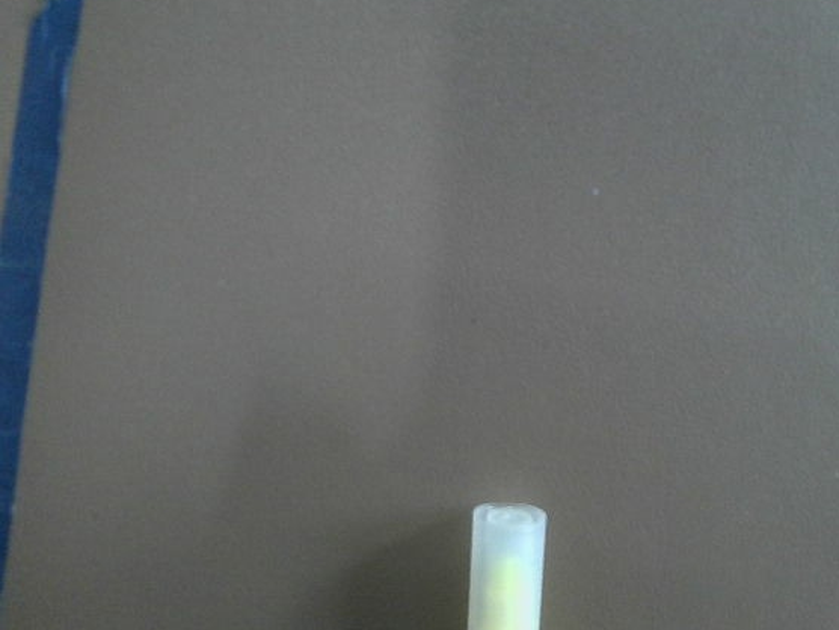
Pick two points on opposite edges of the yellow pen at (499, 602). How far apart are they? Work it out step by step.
Actual span ≈ 1.5 cm
Endpoints: (470, 601), (539, 605)
Span in pixels = √((539 − 470)² + (605 − 601)²) = 69 px
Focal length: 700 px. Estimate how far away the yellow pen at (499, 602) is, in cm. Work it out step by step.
Depth = focal length × actual span ÷ span in pixels = 700 × 1.5 ÷ 69 = 15.2 cm
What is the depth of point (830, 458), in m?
0.16
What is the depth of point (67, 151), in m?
0.14
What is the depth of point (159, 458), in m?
0.15
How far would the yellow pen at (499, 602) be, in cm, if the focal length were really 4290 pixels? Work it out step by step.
Depth = focal length × actual span ÷ span in pixels = 4290 × 1.5 ÷ 69 = 93.3 cm
